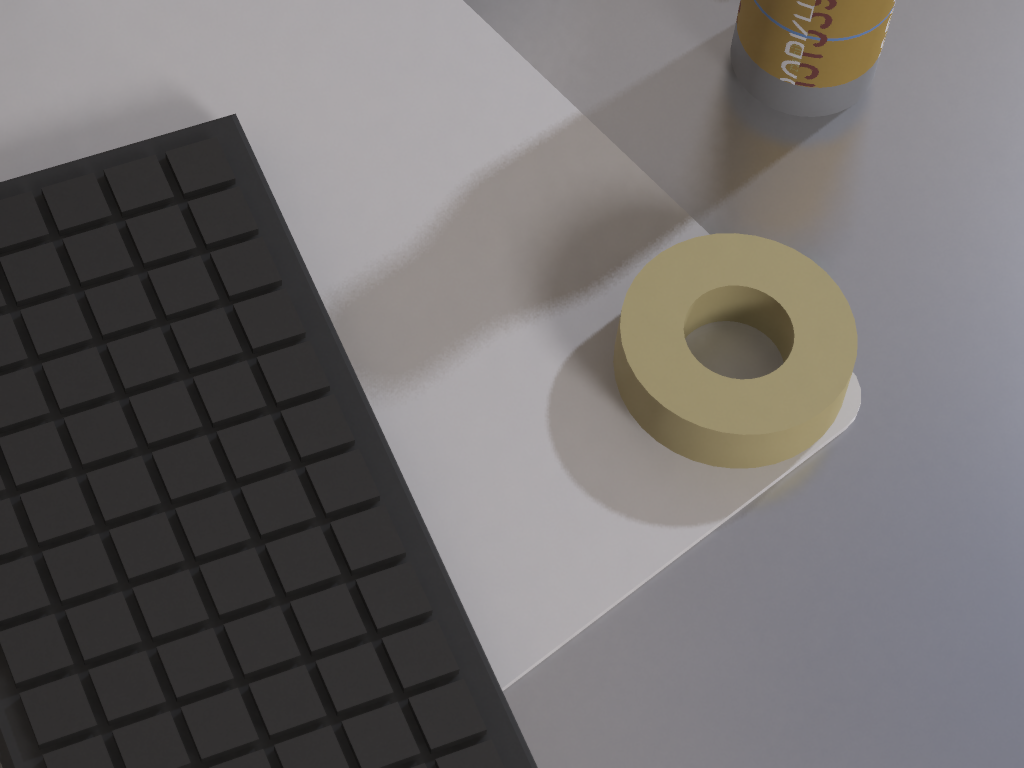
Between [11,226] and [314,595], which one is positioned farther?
[11,226]

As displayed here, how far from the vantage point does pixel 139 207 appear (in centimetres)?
90.1

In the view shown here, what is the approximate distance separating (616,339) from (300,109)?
0.413ft

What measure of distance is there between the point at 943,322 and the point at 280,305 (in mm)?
198

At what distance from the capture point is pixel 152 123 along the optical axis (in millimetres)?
937

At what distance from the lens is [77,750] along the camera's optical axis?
0.809 meters

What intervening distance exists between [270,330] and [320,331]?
0.015 metres

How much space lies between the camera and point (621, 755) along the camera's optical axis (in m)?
0.841

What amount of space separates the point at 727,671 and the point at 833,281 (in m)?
0.123

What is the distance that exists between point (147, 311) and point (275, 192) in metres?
0.067

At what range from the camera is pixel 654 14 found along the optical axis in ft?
3.205

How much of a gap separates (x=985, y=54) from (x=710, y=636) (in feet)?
0.752

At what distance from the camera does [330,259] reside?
3.006ft

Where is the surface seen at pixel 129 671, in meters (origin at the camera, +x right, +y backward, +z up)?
(-0.101, -0.822, -0.076)

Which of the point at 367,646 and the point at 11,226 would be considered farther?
the point at 11,226

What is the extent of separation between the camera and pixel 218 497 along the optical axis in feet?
2.794

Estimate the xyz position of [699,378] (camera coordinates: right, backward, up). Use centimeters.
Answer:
(5.3, -88.1, 0.2)

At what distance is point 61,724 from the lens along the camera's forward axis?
81.3cm

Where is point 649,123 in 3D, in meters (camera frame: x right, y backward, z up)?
(0.042, -0.954, 0.080)

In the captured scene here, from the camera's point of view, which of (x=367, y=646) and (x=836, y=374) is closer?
(x=367, y=646)

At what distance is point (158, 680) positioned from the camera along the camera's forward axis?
0.825 meters
